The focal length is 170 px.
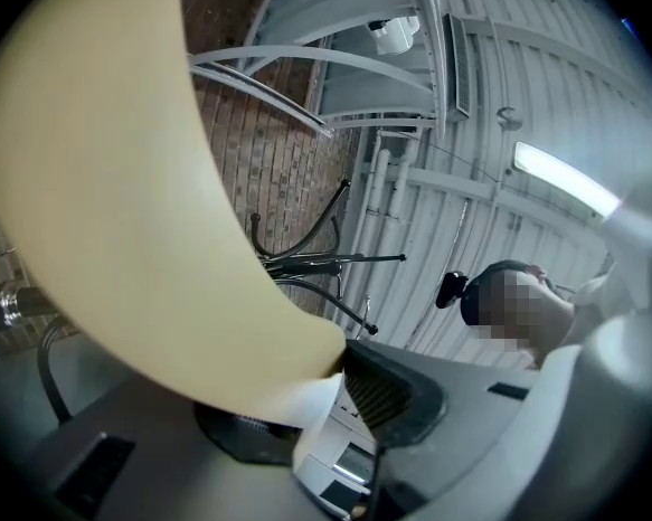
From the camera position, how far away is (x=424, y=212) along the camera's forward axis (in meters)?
1.435

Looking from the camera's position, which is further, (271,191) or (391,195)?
(391,195)

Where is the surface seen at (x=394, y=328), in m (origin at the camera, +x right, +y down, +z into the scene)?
(0.786, 0.778, 1.799)

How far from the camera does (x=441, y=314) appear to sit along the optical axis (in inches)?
58.19

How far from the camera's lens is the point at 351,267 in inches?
59.94

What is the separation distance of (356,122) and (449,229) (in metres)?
1.240

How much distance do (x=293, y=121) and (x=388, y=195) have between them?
2.984 ft

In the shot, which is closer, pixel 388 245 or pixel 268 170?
pixel 268 170

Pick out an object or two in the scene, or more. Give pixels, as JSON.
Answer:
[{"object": "thick wooden hanger", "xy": [126, 191]}]

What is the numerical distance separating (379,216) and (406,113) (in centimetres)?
90.9

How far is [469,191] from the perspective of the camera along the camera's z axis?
1.044m

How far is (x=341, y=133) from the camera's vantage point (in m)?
1.057

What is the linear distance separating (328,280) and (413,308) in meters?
0.950

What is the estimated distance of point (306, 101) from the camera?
697 mm

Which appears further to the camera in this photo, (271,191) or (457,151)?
(457,151)

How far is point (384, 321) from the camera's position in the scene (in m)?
1.855

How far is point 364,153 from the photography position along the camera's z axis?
138.0cm

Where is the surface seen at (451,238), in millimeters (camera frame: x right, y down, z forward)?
(1143, -194, 1340)
